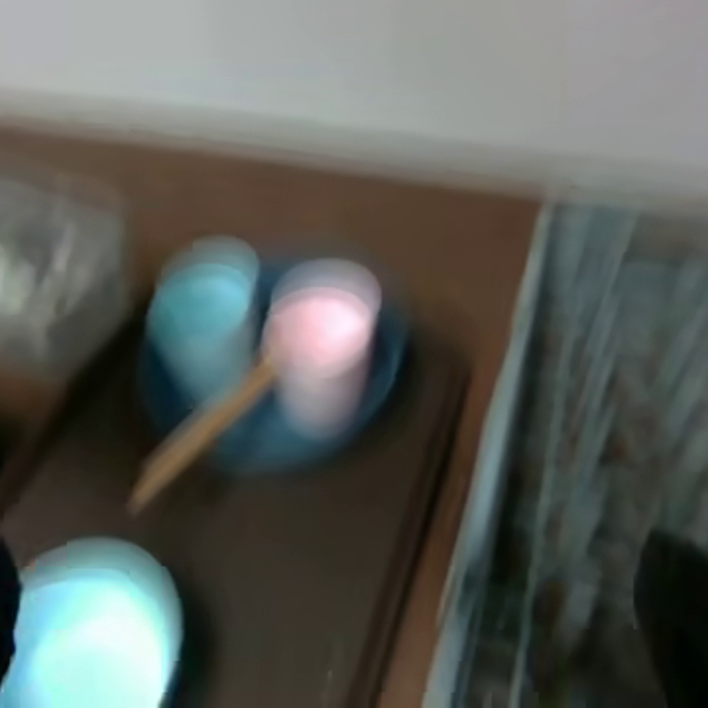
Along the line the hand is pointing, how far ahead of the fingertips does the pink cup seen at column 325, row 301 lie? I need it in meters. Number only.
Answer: 0.374
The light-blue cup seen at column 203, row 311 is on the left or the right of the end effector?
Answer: left
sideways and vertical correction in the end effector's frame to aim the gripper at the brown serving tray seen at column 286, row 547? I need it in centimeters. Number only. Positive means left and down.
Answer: (+2.0, +22.4)
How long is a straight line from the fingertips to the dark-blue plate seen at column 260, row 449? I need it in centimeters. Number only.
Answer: 38.5
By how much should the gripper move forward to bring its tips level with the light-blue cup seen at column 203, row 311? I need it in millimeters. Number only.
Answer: 397
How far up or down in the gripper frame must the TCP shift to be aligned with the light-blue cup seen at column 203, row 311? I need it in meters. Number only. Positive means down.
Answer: +0.109
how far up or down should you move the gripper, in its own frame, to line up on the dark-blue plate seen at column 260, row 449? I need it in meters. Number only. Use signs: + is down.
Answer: +0.193
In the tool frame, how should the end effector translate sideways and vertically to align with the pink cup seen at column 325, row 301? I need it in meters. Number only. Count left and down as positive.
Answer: (-0.007, +0.092)
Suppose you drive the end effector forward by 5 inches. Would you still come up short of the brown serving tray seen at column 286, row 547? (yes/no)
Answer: Yes
